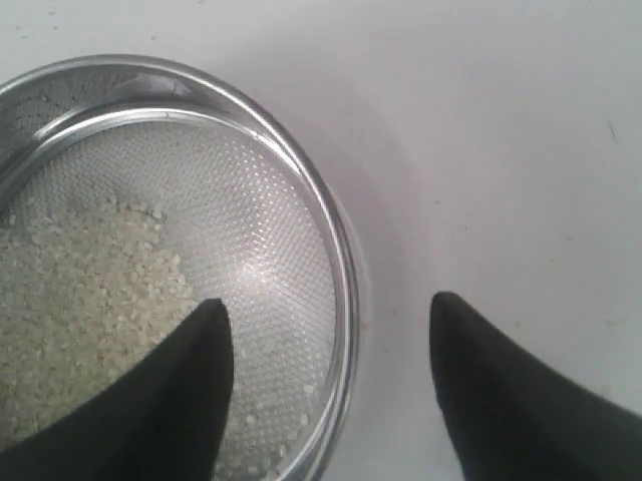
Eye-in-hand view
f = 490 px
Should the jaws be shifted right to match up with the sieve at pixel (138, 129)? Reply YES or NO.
NO
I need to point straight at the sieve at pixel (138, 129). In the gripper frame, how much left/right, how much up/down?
left 8.2 cm, then up 2.9 cm
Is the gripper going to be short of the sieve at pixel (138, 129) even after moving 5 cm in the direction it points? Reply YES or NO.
YES
